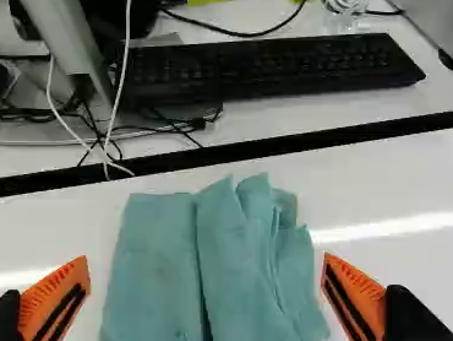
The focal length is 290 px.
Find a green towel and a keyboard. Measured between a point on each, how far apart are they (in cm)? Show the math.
Green towel: pixel (213, 318), depth ≈ 26.3 cm
Keyboard: pixel (233, 70), depth ≈ 41.2 cm
Offset in the image plane ≈ 28.9 cm
Depth offset = 41.2 − 26.3 = 14.9 cm
Total distance = √(offset in the image plane² + depth offset²) = √(28.9² + 14.9²) = 32.5 cm
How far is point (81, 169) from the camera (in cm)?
37.8
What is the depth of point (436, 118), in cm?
40.4
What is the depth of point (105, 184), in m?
0.368
